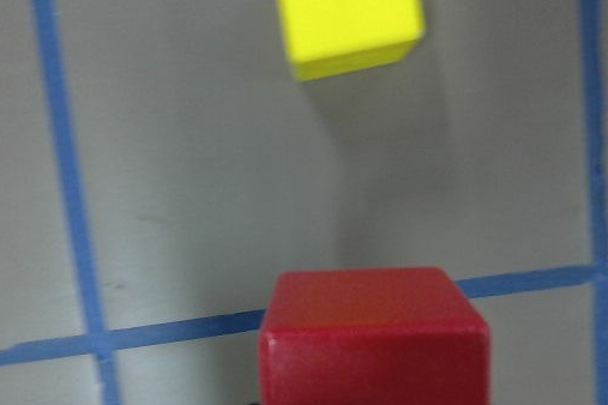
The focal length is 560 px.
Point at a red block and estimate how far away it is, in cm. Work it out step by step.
Pixel: (374, 357)
Endpoints: (262, 393), (488, 393)
Apparent size = 488 - 262 = 226 px
True size ≈ 4.8 cm
Depth = focal length × true size / apparent size = 560 × 4.8 / 226 = 11.9 cm
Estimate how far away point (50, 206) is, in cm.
25.5
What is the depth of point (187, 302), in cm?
26.2
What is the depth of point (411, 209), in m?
0.26
